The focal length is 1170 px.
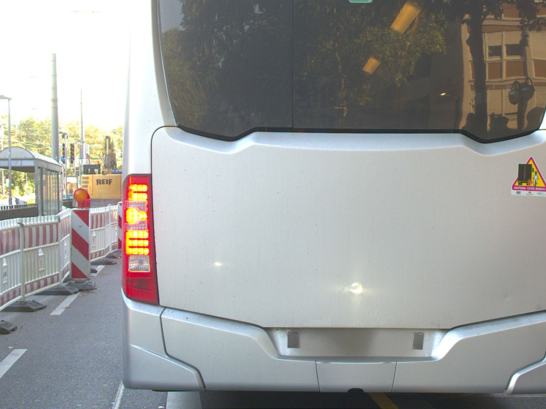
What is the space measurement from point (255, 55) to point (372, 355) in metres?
1.66

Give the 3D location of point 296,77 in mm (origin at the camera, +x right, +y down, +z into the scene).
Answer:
(119, -650, 6028)

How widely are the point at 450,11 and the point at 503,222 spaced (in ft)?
3.67

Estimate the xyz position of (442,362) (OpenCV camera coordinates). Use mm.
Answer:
(878, 818, 6064)

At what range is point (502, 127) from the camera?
607cm

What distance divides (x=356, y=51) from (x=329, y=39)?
0.52 feet

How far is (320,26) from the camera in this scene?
6042 millimetres

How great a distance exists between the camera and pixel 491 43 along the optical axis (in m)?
6.04

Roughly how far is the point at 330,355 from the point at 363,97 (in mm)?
1335

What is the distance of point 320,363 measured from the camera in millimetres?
6121

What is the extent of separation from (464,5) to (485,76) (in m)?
0.38

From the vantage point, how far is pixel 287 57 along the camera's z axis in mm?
6067

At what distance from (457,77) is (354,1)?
658 millimetres

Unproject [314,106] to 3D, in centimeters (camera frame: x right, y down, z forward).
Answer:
(21, -51, 607)

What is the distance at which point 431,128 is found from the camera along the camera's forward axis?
6.06 metres

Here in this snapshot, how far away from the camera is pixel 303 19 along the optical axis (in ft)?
19.9

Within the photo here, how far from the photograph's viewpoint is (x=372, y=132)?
6.05 meters

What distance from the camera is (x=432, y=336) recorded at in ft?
20.0
